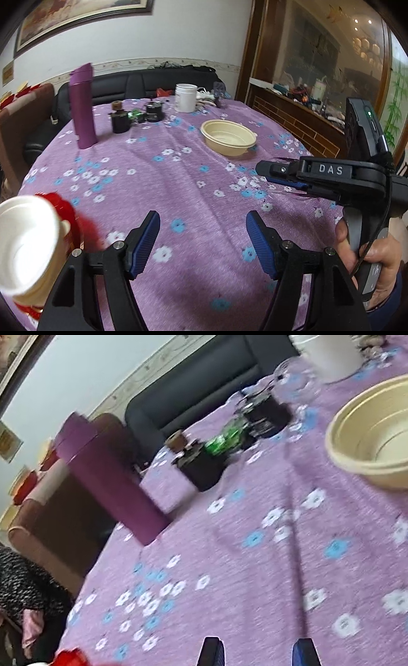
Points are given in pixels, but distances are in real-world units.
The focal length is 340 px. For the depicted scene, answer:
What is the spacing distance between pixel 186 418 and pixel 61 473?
2.189 ft

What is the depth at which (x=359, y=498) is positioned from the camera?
0.915 feet

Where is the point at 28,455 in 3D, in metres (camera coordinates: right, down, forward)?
(-1.361, -0.397, 2.398)

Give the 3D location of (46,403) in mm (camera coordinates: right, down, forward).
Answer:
(-1078, -687, 2097)

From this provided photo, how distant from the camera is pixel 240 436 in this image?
0.53m

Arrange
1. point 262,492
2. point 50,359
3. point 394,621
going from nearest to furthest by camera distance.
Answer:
1. point 394,621
2. point 262,492
3. point 50,359

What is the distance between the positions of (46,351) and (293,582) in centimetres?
217.9

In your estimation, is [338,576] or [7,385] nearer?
[338,576]

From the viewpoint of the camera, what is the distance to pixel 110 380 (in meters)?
1.94

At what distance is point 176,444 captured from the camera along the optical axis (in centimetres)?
50.5

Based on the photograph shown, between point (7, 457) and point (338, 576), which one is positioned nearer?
point (338, 576)

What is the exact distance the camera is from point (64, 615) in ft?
5.40

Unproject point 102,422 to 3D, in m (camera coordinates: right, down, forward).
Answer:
(-0.616, -0.479, 1.967)

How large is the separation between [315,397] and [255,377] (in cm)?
107.1

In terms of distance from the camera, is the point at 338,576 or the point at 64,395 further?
the point at 64,395

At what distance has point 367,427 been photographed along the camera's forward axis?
309 mm

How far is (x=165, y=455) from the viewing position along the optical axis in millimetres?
811

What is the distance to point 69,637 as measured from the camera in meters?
0.49

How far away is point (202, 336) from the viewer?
1.68 metres

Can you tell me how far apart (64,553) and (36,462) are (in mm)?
1318

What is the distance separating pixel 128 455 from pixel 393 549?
6.054 ft

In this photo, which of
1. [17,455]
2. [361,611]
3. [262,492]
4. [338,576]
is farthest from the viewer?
[17,455]

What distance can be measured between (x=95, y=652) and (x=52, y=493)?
1242 mm
